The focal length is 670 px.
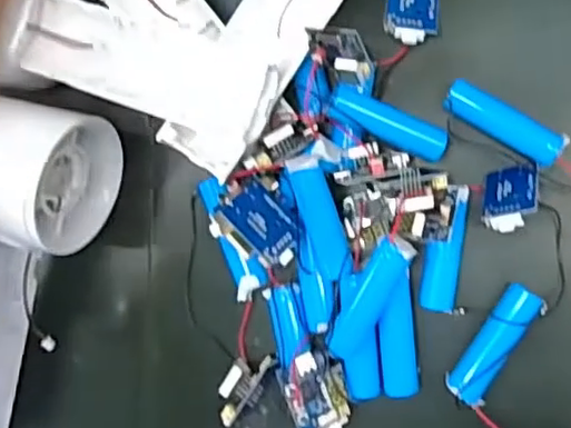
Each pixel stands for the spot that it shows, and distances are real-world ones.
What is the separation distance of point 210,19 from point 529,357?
0.192 metres

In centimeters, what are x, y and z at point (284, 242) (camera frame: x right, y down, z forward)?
(0.0, 1.0, 26.3)

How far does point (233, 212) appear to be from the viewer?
0.259 metres

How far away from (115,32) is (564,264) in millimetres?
205

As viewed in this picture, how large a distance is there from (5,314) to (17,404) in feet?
0.159

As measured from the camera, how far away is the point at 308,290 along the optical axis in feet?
0.937

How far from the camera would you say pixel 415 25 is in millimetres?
262

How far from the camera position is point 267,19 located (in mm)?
264

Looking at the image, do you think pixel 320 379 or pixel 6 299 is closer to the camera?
pixel 320 379

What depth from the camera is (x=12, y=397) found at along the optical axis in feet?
1.083

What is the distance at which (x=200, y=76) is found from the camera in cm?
27.1

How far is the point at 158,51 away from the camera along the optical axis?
0.893 ft

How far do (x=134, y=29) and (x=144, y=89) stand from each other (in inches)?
0.97

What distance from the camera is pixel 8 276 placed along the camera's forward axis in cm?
30.6

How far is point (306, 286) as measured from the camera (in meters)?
0.285

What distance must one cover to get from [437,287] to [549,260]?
4.7cm

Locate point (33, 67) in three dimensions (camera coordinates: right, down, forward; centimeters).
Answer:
(-10.1, -6.1, 28.3)

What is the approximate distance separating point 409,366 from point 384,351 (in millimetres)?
11

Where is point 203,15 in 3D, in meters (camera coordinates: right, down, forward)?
(-0.035, -0.085, 0.285)
